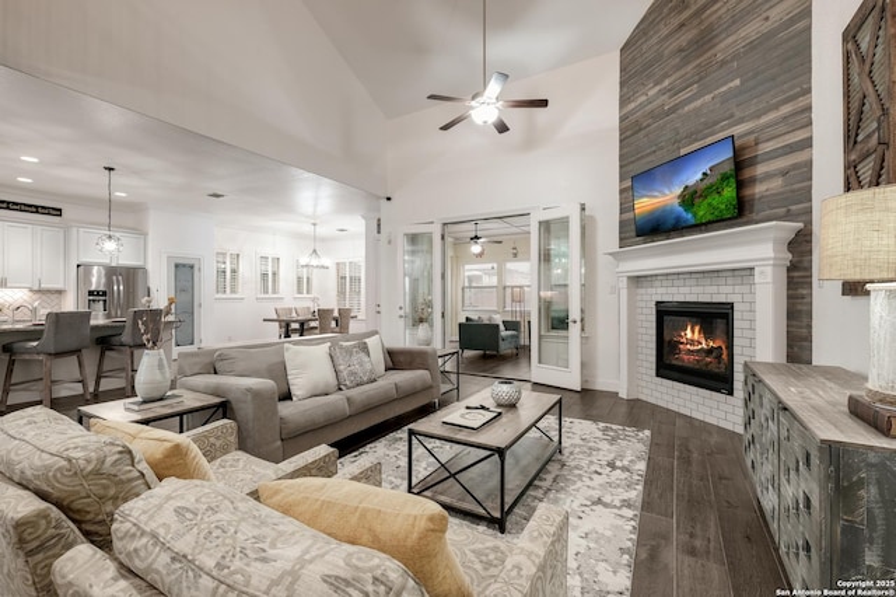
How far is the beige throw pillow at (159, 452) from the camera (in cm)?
105.7
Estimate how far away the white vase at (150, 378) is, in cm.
230.8
